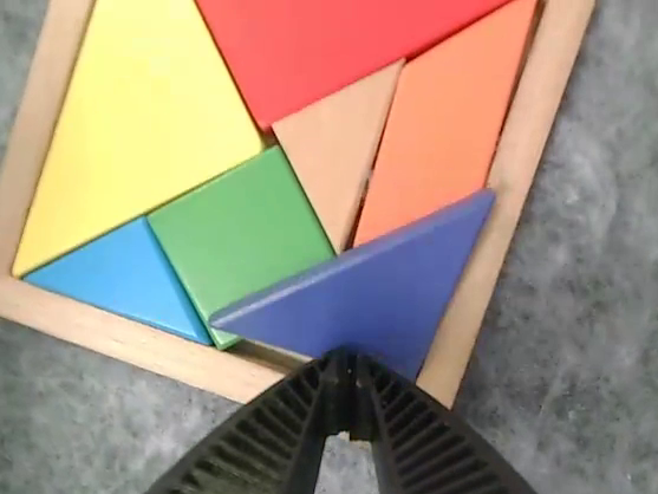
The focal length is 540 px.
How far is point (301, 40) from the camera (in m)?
0.124
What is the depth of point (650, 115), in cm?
12.7
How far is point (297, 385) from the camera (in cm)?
11.3
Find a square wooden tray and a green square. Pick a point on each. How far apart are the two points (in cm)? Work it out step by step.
Square wooden tray: pixel (238, 377), depth ≈ 13.0 cm
Green square: pixel (245, 231), depth ≈ 12.7 cm
Gap across the image ≈ 3.5 cm
Depth gap = 13.0 - 12.7 = 0.3 cm
Distance = sqrt(gap across the image^2 + depth gap^2) = sqrt(3.5^2 + 0.3^2) = 3.5 cm
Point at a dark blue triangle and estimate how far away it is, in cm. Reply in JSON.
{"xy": [376, 300], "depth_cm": 12.0}
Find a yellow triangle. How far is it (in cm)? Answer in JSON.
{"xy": [154, 121], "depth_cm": 12.8}
